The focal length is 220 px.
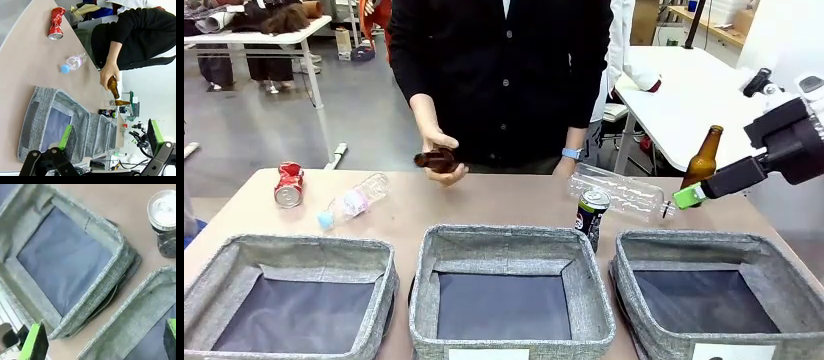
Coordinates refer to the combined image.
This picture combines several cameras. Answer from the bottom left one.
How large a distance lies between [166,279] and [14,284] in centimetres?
32.4

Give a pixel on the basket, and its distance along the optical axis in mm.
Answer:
(147,286), 302 mm

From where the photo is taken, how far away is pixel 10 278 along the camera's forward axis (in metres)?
0.481

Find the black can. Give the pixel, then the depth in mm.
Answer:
(168,222), 256 mm

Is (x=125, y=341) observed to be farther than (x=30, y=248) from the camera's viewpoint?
No

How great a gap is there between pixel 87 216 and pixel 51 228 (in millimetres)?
106

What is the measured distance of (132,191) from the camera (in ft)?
1.441

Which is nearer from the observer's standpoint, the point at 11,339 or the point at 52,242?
the point at 52,242

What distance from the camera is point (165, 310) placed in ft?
1.106

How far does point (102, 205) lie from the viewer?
0.464 metres

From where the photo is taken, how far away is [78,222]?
1.514 feet

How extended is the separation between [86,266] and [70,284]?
0.048 m

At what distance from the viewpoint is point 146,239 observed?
399 millimetres

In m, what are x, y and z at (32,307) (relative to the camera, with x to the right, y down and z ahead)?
(-0.113, 0.073, 0.436)

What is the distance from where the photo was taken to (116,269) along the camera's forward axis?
332 millimetres

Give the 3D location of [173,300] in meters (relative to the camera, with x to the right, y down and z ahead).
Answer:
(0.138, 0.047, 0.333)

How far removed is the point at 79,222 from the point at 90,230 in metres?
0.037

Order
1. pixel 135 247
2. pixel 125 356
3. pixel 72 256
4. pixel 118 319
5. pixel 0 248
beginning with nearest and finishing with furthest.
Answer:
pixel 118 319, pixel 125 356, pixel 135 247, pixel 72 256, pixel 0 248

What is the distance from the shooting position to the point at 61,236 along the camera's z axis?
47.9 centimetres
